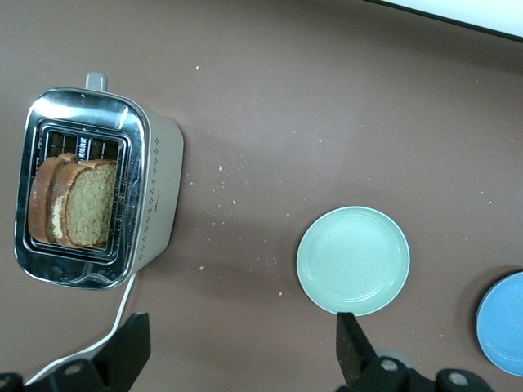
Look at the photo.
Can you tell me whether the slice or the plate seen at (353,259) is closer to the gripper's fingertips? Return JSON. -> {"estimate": "slice"}
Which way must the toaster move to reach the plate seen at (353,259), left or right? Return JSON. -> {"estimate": "right"}
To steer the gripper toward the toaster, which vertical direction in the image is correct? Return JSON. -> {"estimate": "up"}
